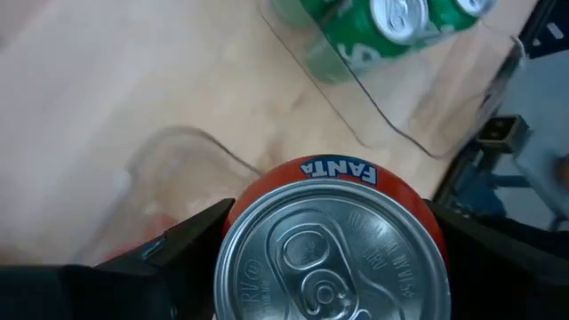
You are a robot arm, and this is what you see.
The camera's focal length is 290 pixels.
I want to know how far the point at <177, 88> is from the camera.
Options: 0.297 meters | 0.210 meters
0.297 meters
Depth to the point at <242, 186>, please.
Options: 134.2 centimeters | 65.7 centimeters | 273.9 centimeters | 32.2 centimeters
32.2 centimeters
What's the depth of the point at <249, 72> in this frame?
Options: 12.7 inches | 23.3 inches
12.7 inches
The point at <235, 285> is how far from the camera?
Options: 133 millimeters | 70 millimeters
70 millimeters
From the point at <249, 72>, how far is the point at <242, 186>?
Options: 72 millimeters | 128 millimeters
128 millimeters
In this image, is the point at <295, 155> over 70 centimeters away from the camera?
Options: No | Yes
No
